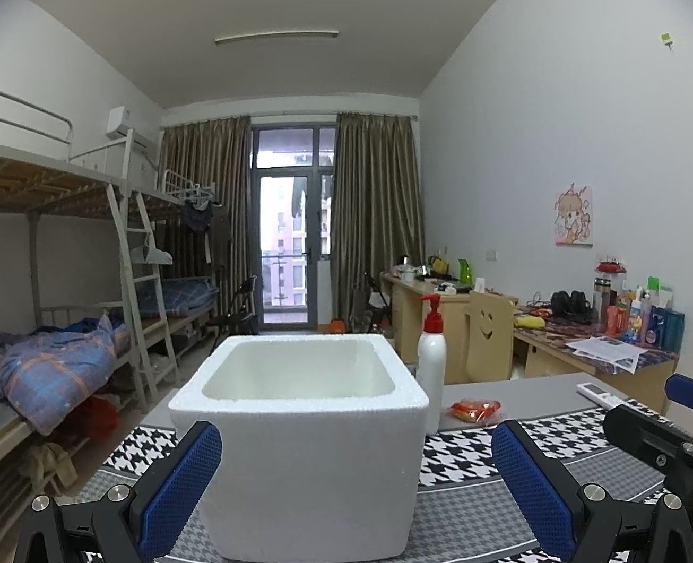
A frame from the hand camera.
Is the surface at (x=466, y=106) nearer to the camera than the surface at (x=209, y=344), or the other way round? -> The surface at (x=466, y=106)
the camera and the white foam box @ (x=300, y=447) more than 30 cm apart? (yes/no) -> No
Guess how far the surface at (x=488, y=85) is from the lens. -> 211 cm
Calculate the distance from the white foam box @ (x=300, y=447) to the surface at (x=488, y=85). -> 282 cm
Measure the straight-line distance from the surface at (x=466, y=106) to the surface at (x=311, y=189). -> 212 cm
Distance from the surface at (x=201, y=200) to the surface at (x=442, y=234)? -> 243 cm
Could you work out the distance between the surface at (x=267, y=165) and the surface at (x=209, y=344)? -> 231 cm
